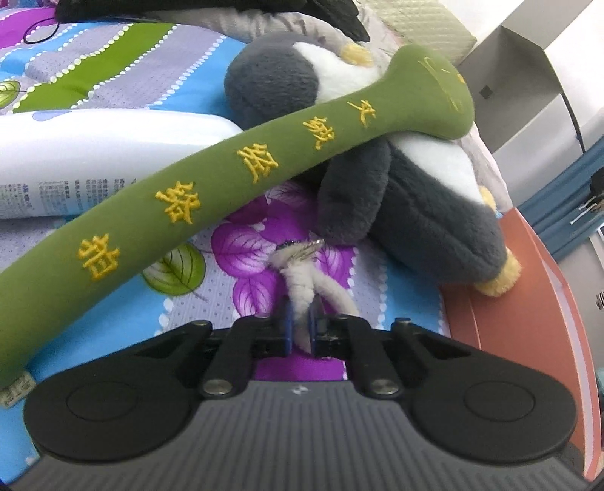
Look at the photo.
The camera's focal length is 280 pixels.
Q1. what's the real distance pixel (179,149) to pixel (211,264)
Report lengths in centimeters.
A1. About 6.7 centimeters

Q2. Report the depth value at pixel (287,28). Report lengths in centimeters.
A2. About 31.0 centimeters

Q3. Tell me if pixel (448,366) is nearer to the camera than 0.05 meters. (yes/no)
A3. No

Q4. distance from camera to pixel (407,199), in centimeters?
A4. About 19.0 centimeters

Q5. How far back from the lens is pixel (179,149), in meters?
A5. About 0.125 meters

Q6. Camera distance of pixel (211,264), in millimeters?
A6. About 157 millimeters

